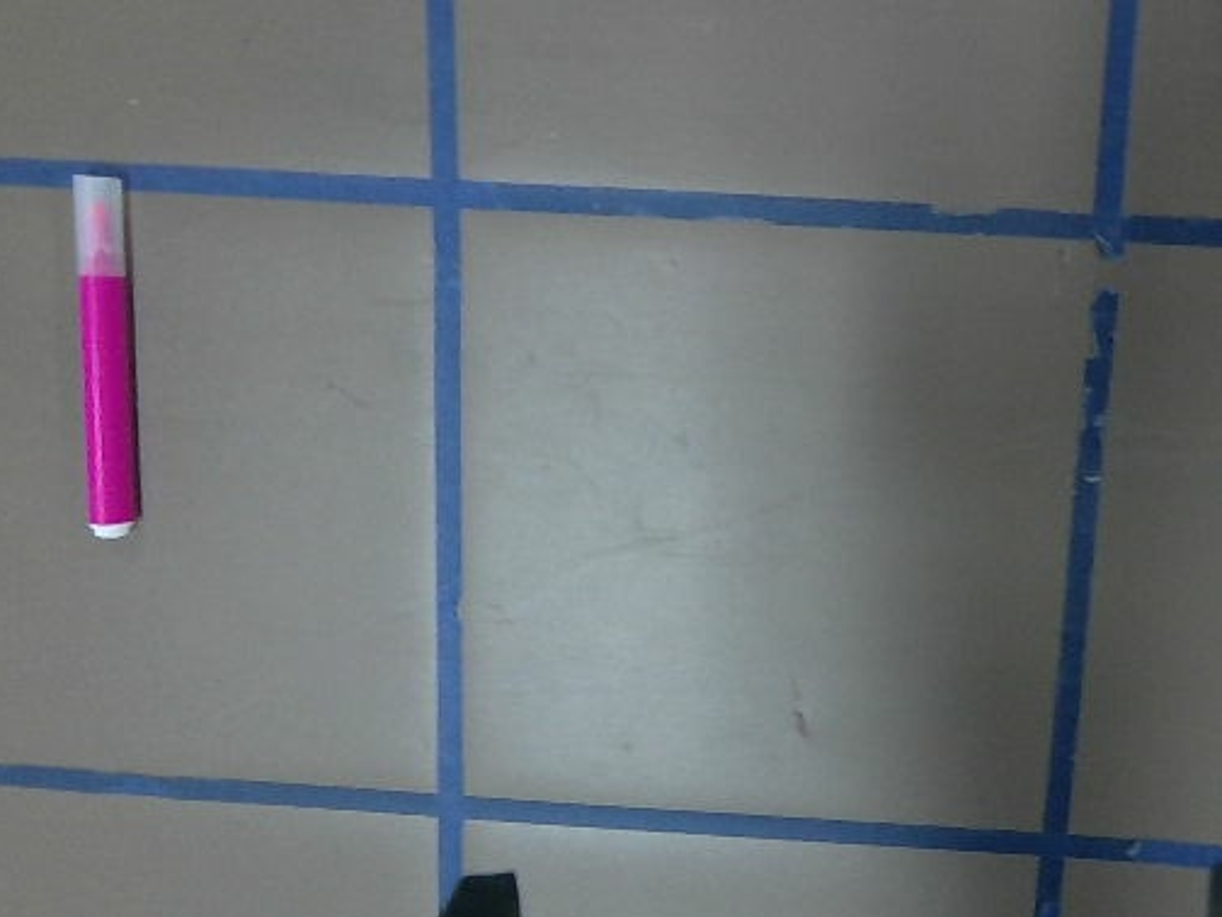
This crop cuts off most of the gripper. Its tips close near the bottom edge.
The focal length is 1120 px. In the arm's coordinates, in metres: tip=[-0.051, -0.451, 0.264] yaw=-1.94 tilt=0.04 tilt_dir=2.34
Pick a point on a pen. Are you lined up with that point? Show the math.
Pen: at (98, 195)
Where the gripper would land: (819, 535)
Gap right in the picture ≈ -0.260 m
Gap up in the picture ≈ 0.131 m
Picture right, in the arm's axes = (cos(yaw), sin(yaw)) = (cos(-1.94), sin(-1.94)) = (-0.361, -0.933)
Picture up, in the arm's axes = (-sin(yaw), cos(yaw)) = (0.933, -0.361)
Move = gap right × picture right + gap up × picture up = -0.260 × (-0.361, -0.933) + 0.131 × (0.933, -0.361) = (0.216, 0.195) m
Target = tip + move = (-0.051, -0.451) + (0.216, 0.195) = (0.165, -0.256) m
Distance to move = √(0.216² + 0.195²) = 0.291 m
Lined up (within 0.02 m)? 0.291 ≥ 0.02, so no
